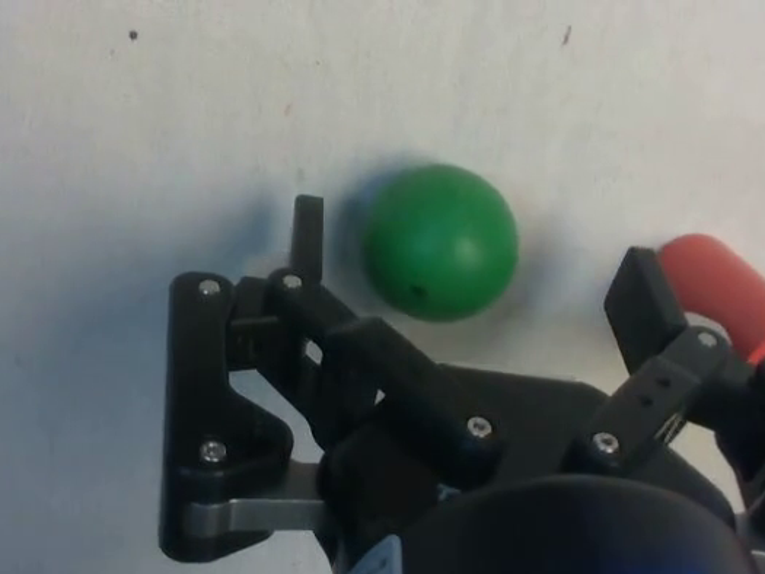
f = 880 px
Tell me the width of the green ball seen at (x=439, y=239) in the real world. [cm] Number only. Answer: 4.2
